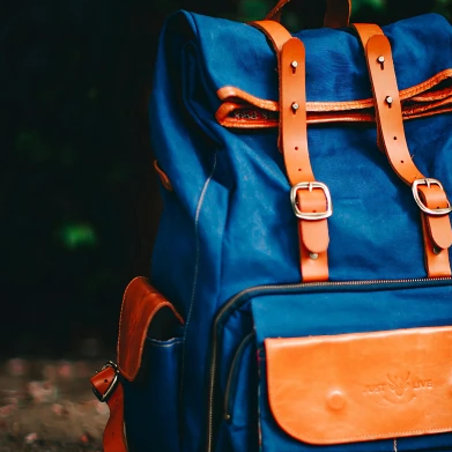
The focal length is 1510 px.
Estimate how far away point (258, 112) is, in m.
1.383
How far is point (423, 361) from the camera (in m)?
1.329
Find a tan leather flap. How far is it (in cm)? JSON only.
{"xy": [392, 382], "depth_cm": 131.9}
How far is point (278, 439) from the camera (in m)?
1.292
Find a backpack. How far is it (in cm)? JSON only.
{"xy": [318, 266], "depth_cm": 133.9}
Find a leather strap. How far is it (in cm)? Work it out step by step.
Pixel: (299, 153)
Opposite edges: (276, 23), (318, 280)
Size in the image = √((318 - 276)² + (280 - 23)²) = 260 px
Actual size ≈ 23.8 cm
Depth = focal length · actual size / size in the image = 1510 · 23.8 / 260 = 138.2 cm
